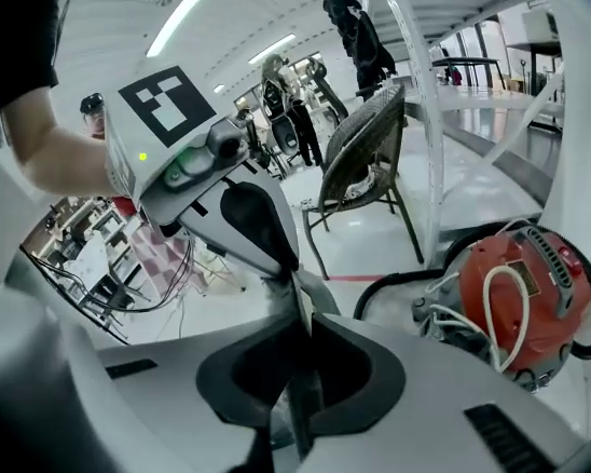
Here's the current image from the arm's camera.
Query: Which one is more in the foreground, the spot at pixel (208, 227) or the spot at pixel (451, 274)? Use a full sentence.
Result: Measured from the camera, the closer of the spot at pixel (208, 227) and the spot at pixel (451, 274) is the spot at pixel (208, 227).
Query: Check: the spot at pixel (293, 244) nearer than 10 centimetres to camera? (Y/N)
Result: N
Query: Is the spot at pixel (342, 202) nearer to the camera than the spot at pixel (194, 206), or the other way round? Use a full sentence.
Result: In this photo, of the spot at pixel (194, 206) and the spot at pixel (342, 202), the one closer to the camera is the spot at pixel (194, 206).
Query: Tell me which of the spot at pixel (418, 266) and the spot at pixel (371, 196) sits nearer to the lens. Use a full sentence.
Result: Between the spot at pixel (418, 266) and the spot at pixel (371, 196), the one closer to the camera is the spot at pixel (371, 196).
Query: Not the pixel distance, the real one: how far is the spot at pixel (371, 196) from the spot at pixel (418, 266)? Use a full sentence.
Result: A straight line from the spot at pixel (371, 196) to the spot at pixel (418, 266) would be 40.0 centimetres long.
